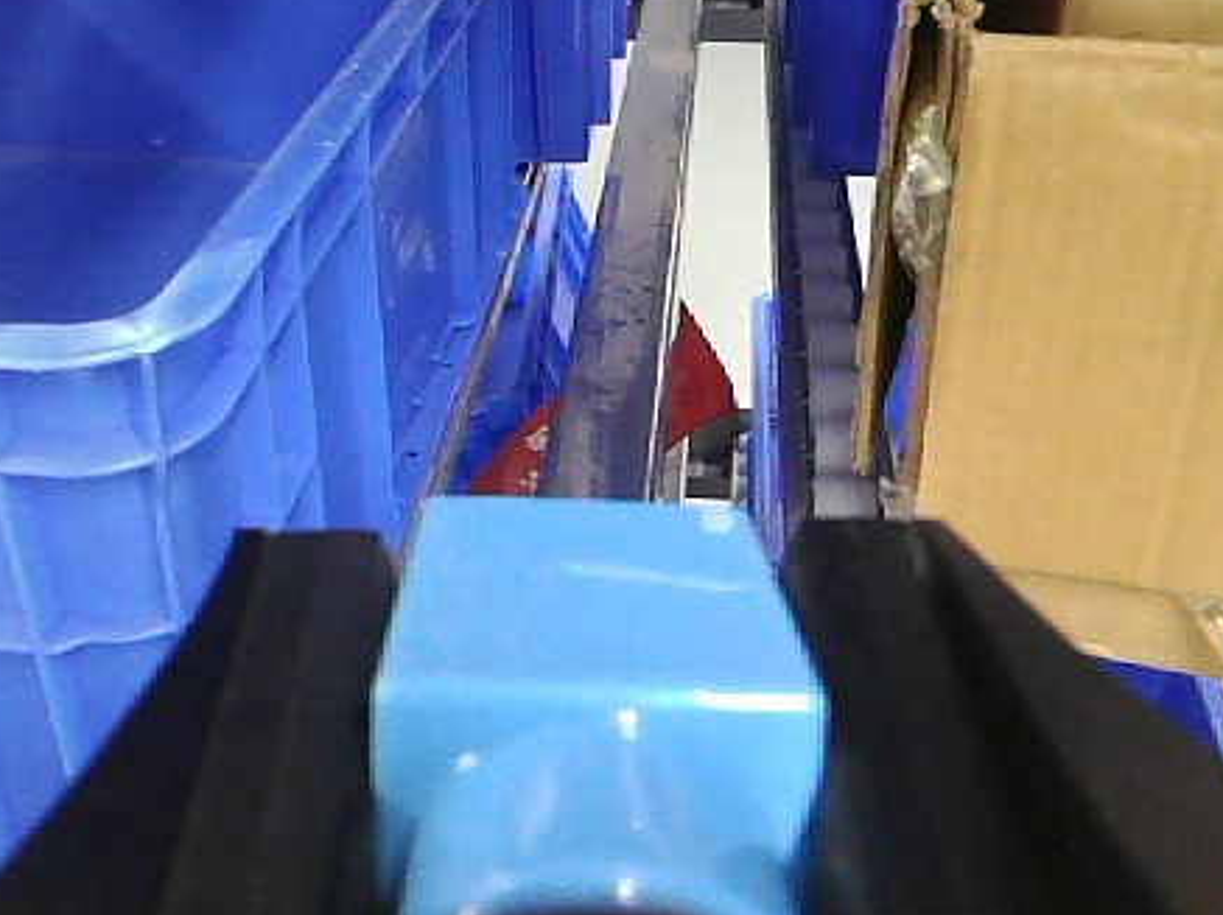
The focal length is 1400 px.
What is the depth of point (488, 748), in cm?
9.2
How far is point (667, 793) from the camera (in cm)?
8.9
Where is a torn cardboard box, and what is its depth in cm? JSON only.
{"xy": [1182, 267], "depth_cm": 34.5}
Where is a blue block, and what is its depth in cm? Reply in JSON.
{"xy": [597, 731], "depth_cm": 9.1}
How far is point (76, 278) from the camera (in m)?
0.611
